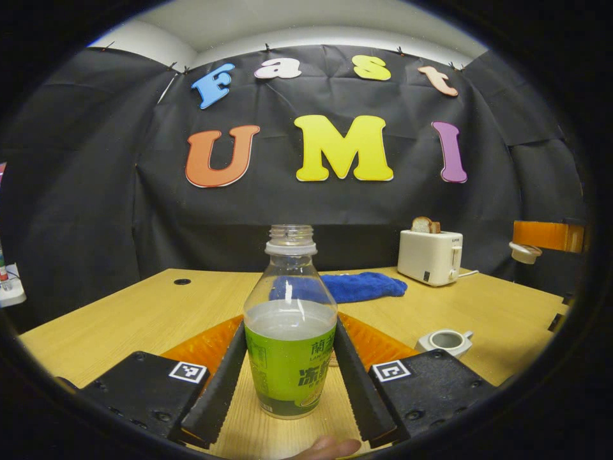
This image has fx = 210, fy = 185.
From the viewpoint of this photo, the table at [148, 314] is 0.264 metres away.
Looking through the camera, point [136, 207] is about 0.565 metres away.
Judging by eye, point [128, 179] is 0.524 metres from the camera.
Of point [430, 251] and point [228, 331], the one in front from the camera's view is point [228, 331].
The picture puts point [426, 195] at a depth of 0.624 metres.
The estimated depth of point [287, 368] from the camera is 0.092 metres.
